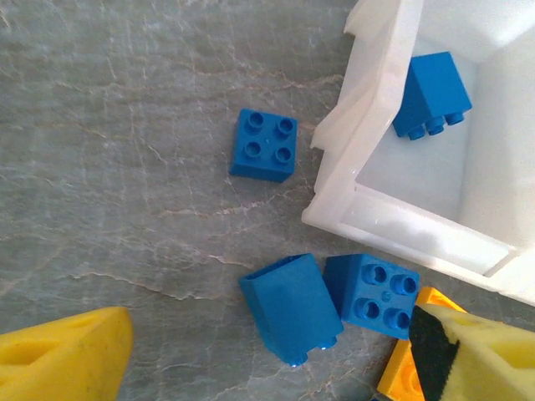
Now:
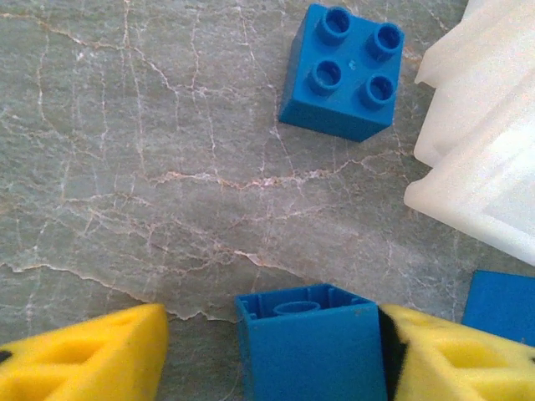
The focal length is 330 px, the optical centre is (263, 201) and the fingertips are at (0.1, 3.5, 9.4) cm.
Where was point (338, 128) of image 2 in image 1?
[265, 176]
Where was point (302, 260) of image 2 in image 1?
[250, 257]
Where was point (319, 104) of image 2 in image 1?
[250, 165]
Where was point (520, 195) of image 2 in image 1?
[356, 210]
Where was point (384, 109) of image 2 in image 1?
[287, 164]
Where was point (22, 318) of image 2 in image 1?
[80, 306]
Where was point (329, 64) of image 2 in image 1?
[253, 143]
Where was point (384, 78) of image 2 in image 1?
[285, 148]
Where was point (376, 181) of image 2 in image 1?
[293, 206]
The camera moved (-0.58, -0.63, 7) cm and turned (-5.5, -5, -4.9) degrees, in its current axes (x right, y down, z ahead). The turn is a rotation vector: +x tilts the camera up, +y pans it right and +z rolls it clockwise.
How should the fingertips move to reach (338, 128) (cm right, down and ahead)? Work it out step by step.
In image 1: (265, 176)
Lens distortion: small
Without the rotation = (265, 176) rotated by (5.5, 5, 4.9) degrees = (298, 145)
Shift in x = 298 - 338 = -40 px
Pixels from centre = 298 - 263 = 35 px
Depth = (focal length * move right - pixels from centre * move ahead) / shift = (330 * (-0.58) - 35 * 7) / (-40) = (-191.4 - 245) / (-40) = -436.4 / (-40) = 10.9 cm
Right of the camera = (x - centre x) * depth / focal length = (338 - 263) * 10.9 / 330 = 2.5 cm
Down from the camera = (y - centre y) * depth / focal length = (128 - 201) * 10.9 / 330 = -2.4 cm
From the fingertips = (right, down, depth) - fingertips = (2.5, -2.4, 10.9) - (0.1, 3.5, 9.4) = (2.4, -5.9, 1.5) cm
Between the fingers? no
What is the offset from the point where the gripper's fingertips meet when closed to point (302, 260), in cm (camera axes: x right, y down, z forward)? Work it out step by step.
In image 1: (250, 257)
Lens distortion: small
Without the rotation = (250, 257) rotated by (5.5, 5, 4.9) degrees = (275, 225)
Shift in y = 225 - 260 = -35 px
Pixels from centre = 225 - 201 = 24 px
Depth = (focal length * move down - pixels from centre * move ahead) / shift = (330 * (-0.63) - 24 * 7) / (-35) = (-207.9 - 168) / (-35) = -375.9 / (-35) = 10.7 cm
Right of the camera = (x - centre x) * depth / focal length = (302 - 263) * 10.7 / 330 = 1.3 cm
Down from the camera = (y - centre y) * depth / focal length = (260 - 201) * 10.7 / 330 = 1.9 cm
From the fingertips = (right, down, depth) - fingertips = (1.3, 1.9, 10.7) - (0.1, 3.5, 9.4) = (1.2, -1.6, 1.3) cm
Between the fingers? no
